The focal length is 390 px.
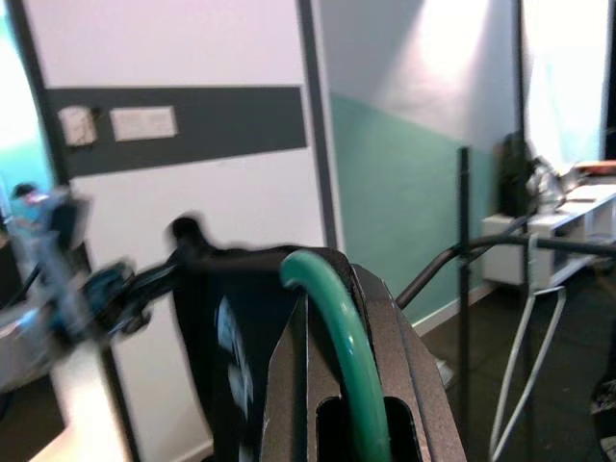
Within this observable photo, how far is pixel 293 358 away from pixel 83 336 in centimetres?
32.1

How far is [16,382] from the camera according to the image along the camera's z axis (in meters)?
0.313

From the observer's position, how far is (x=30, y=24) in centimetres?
84.5

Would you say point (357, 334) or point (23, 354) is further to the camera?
point (23, 354)

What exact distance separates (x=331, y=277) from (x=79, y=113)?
1.033 m

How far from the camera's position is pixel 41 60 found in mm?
857

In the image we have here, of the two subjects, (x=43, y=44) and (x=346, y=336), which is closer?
(x=346, y=336)

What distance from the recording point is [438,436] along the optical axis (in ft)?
0.201

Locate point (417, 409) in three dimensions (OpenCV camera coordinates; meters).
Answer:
(0.018, 0.031, 0.063)

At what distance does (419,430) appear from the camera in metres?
0.061

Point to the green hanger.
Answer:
(350, 340)

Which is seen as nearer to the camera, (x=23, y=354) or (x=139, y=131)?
(x=23, y=354)

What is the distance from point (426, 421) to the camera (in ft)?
0.204

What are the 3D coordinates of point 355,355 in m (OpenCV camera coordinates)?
(0.008, 0.022, 0.065)

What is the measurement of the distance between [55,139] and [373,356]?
1061 mm

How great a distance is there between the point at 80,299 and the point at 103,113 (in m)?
0.757

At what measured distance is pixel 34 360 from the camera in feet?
1.028

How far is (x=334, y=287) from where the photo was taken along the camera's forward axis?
7.2 centimetres
